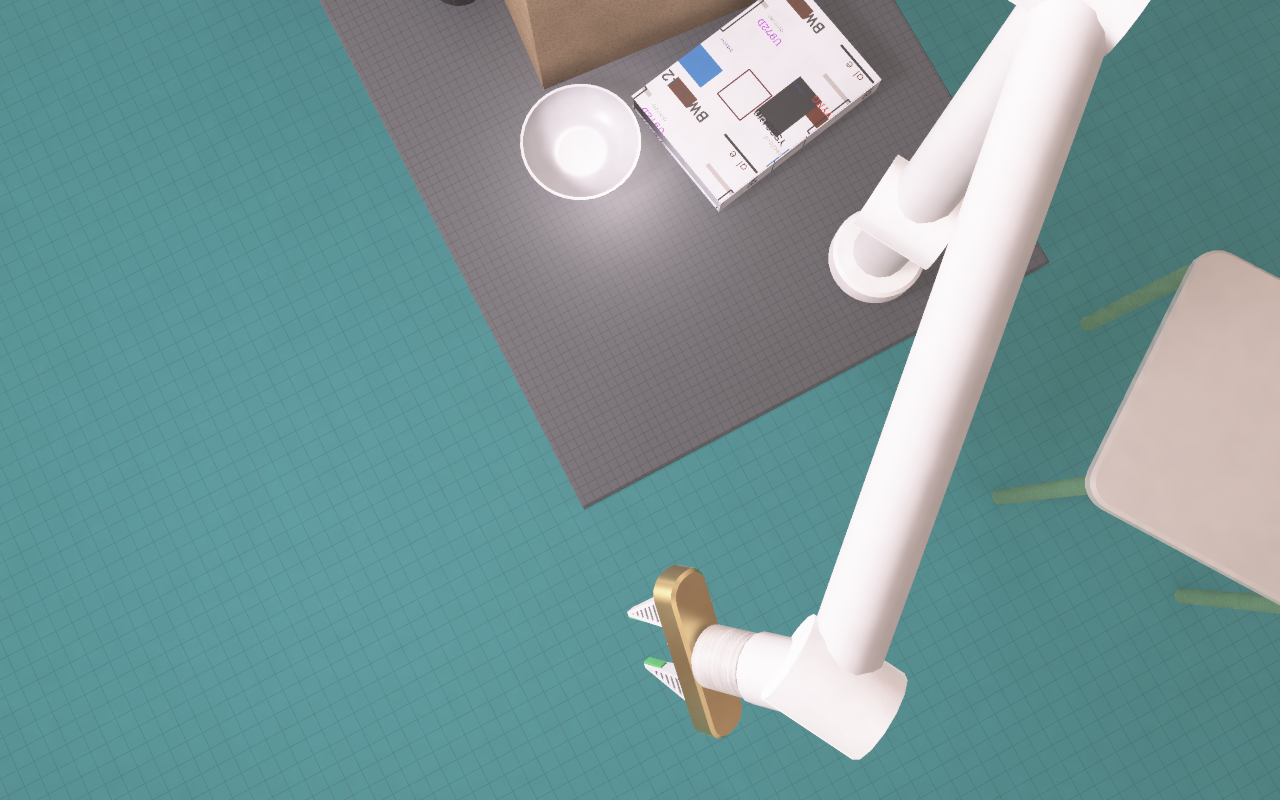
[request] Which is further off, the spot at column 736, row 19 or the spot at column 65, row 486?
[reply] The spot at column 65, row 486
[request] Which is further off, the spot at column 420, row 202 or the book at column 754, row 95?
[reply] The spot at column 420, row 202
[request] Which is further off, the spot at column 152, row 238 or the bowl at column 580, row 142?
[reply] The spot at column 152, row 238
